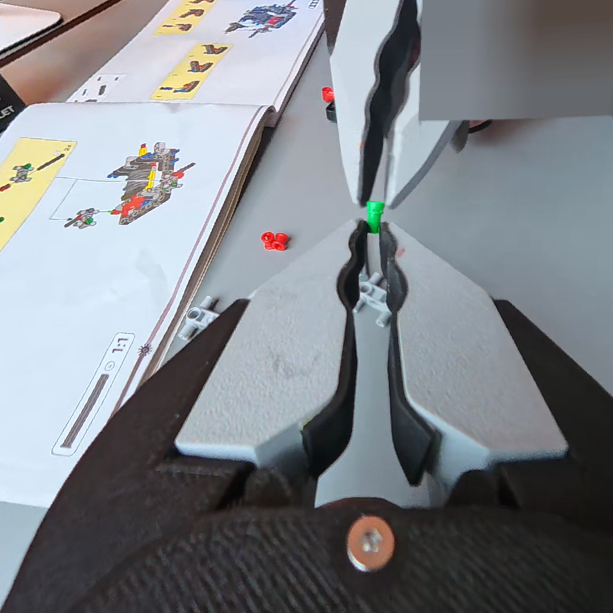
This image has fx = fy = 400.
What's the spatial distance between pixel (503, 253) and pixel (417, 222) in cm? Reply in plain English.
It's about 5.2 cm.
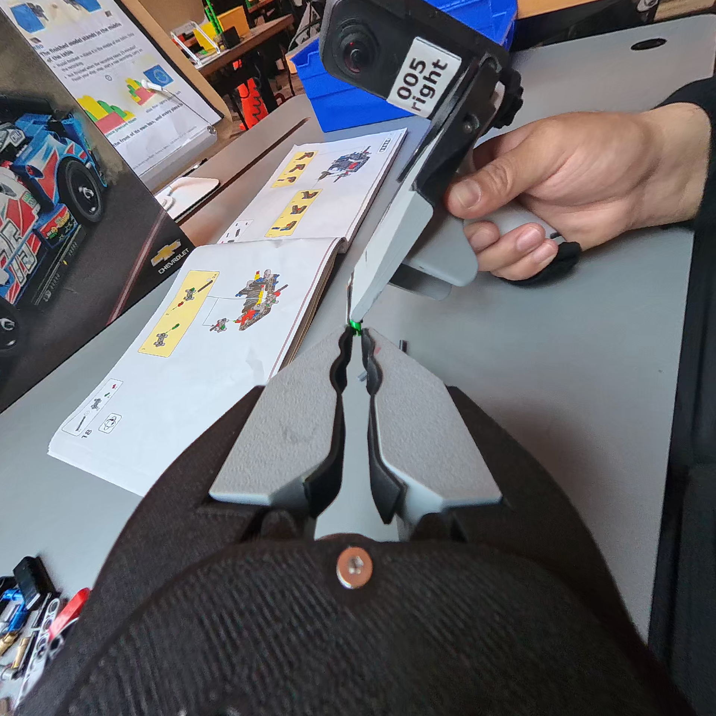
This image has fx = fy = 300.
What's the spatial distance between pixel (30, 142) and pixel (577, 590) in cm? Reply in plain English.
It's about 44.6 cm.
